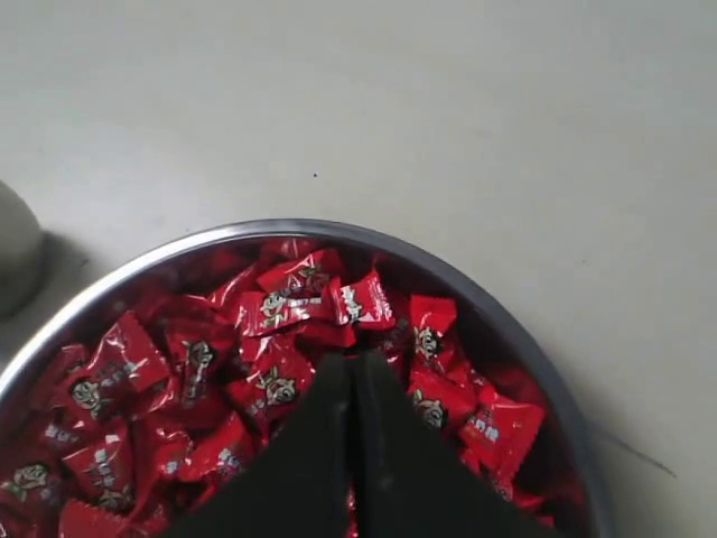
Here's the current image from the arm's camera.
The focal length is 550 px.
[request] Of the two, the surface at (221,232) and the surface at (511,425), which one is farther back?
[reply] My answer is the surface at (221,232).
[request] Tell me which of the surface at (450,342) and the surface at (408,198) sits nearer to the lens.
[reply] the surface at (450,342)
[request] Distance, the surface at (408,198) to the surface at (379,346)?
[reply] I get 83 mm.
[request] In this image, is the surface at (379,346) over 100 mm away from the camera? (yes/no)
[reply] Yes.
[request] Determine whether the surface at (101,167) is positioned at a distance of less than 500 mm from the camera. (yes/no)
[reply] Yes.
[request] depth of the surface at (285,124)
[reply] Depth: 308 mm.
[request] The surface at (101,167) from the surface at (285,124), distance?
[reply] About 105 mm apart.
